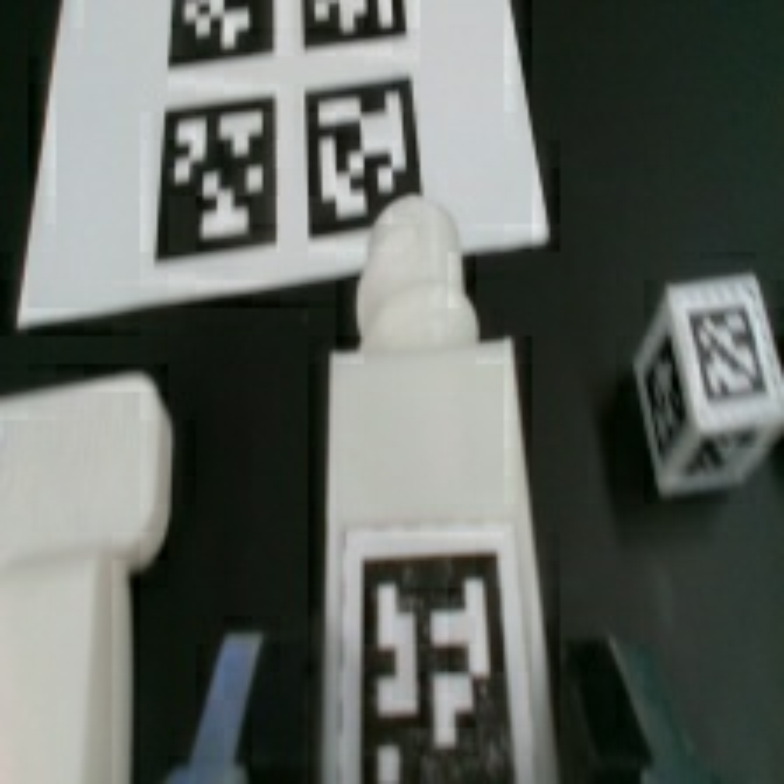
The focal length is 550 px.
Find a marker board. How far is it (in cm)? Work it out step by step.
Pixel: (281, 141)
Edge pixels: (39, 166), (523, 88)
Size in the image = √((523 − 39)² + (166 − 88)²) = 490 px
Physical size ≈ 20.8 cm
Distance from the camera = focal length × physical size ÷ size in the image = 550 × 20.8 ÷ 490 = 23.3 cm
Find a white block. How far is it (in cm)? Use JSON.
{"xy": [78, 561], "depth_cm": 17.1}
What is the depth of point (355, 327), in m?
0.21
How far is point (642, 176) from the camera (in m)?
0.23
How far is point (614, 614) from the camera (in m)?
0.19
